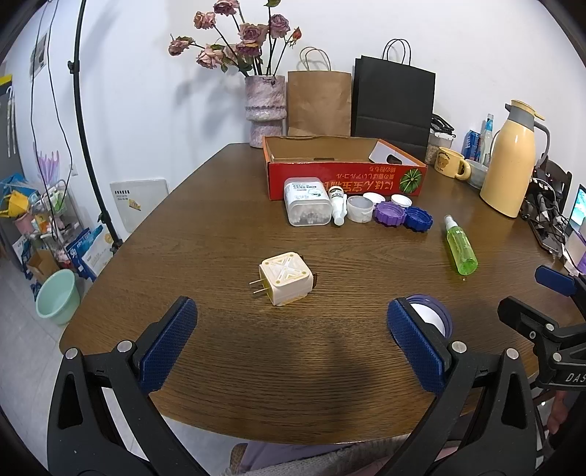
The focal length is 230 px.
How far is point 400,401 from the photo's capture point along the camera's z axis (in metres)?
0.132

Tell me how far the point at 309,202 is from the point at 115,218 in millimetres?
1271

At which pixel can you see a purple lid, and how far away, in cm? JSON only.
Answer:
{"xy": [390, 214], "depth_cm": 33.2}

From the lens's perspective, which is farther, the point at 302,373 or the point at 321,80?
the point at 321,80

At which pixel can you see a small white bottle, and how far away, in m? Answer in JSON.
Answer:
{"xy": [338, 203], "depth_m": 0.337}

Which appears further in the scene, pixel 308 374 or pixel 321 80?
pixel 321 80

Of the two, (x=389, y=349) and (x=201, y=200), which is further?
(x=201, y=200)

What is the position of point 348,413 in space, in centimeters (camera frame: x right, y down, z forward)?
(4.4, 14.2, 13.0)

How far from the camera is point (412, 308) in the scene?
93 mm

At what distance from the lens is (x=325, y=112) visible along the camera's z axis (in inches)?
24.70

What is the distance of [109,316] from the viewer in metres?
0.183

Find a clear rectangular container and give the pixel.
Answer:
(307, 205)

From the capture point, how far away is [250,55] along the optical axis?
46.4cm

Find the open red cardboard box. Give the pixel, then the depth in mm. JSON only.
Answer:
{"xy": [344, 172], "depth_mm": 375}

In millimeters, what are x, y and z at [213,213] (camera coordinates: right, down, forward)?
(-131, -31, 359)

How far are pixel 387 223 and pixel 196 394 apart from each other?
1.082 feet

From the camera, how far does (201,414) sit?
124 mm

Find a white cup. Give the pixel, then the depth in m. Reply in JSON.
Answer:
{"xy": [359, 209], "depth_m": 0.329}

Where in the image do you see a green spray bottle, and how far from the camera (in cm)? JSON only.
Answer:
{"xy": [460, 250], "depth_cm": 25.4}

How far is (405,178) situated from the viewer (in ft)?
1.314

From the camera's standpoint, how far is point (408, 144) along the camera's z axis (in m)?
0.611

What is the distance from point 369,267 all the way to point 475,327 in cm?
15.8

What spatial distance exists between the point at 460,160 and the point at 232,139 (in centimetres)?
78.6
